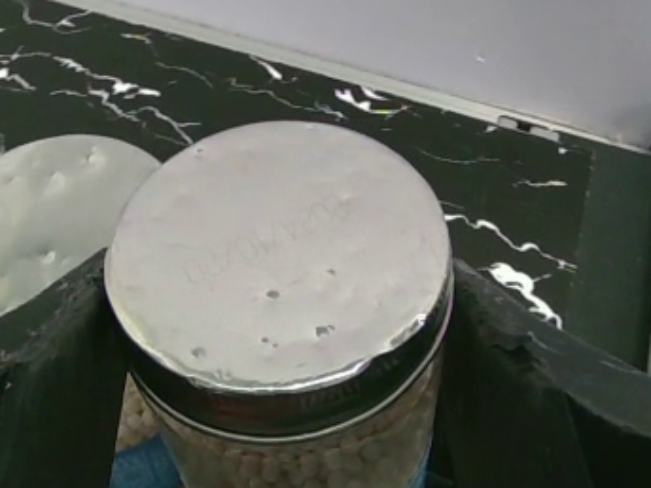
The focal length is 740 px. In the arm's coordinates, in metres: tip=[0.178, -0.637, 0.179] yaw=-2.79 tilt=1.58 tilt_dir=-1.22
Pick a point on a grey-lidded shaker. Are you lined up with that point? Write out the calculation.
Grey-lidded shaker: at (279, 269)
Where the gripper would land if lowered vertically: (290, 278)
Error right in the picture ≈ -0.002 m
Error up in the picture ≈ -0.018 m
Picture right, in the arm's axes = (cos(yaw), sin(yaw)) = (cos(-2.79), sin(-2.79)) = (-0.939, -0.344)
Picture up, in the arm's axes = (-sin(yaw), cos(yaw)) = (0.344, -0.939)
Move = error right × picture right + error up × picture up = -0.002 × (-0.939, -0.344) + (-0.018) × (0.344, -0.939) = (-0.004, 0.018) m
Target = tip + move = (0.178, -0.637) + (-0.004, 0.018) = (0.174, -0.619) m
Distance to move = √((-0.004)² + 0.018²) = 0.018 m
Lined up (within 0.02 m)? 0.018 < 0.02, so yes
